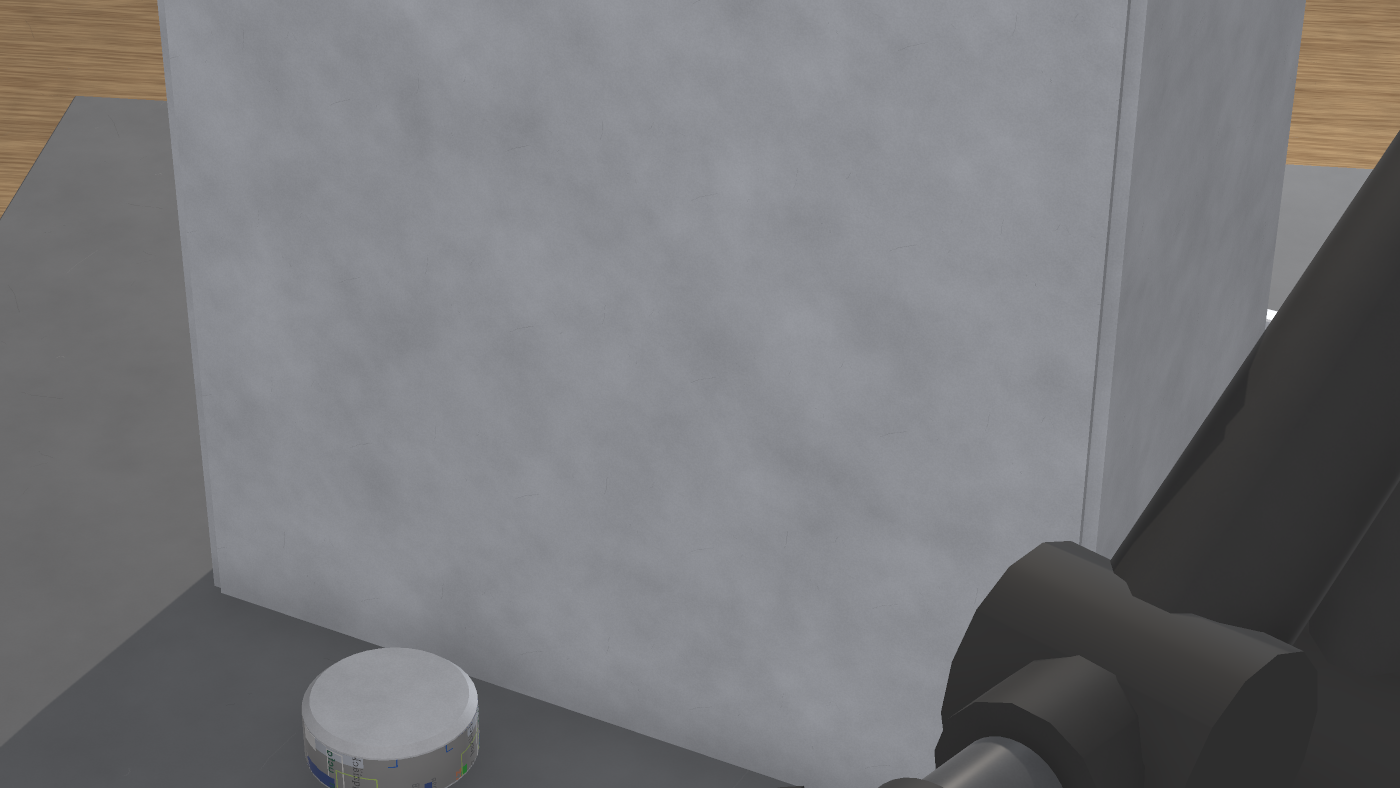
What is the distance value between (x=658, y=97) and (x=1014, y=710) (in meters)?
0.392

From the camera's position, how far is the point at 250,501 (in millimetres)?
1563

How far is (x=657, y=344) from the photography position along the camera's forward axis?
54.54 inches

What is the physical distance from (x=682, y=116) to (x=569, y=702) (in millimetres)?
349

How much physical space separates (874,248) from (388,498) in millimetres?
332

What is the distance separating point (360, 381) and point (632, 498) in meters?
0.151

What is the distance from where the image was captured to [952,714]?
108.3 cm

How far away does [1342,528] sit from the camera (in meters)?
1.084

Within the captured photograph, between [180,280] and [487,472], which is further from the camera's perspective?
[180,280]

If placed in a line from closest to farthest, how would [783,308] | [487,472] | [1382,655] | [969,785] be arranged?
[969,785]
[1382,655]
[783,308]
[487,472]

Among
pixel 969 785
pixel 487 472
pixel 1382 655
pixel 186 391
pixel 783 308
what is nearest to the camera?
pixel 969 785

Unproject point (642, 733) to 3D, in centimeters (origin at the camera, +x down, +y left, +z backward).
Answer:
(16.8, 2.8, -151.2)

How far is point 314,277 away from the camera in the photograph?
1.465m

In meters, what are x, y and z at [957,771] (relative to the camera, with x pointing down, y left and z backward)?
(0.125, -0.085, -1.012)

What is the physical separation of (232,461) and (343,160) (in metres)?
0.209

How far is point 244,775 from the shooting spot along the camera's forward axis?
1.484 m

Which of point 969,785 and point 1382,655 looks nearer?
point 969,785

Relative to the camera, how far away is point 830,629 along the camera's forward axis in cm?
142.0

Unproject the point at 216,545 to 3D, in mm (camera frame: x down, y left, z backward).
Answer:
(79, 252, -1597)

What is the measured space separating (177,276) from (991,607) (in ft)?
3.023

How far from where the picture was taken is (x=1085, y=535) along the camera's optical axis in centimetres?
132.9

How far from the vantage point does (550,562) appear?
4.870 ft
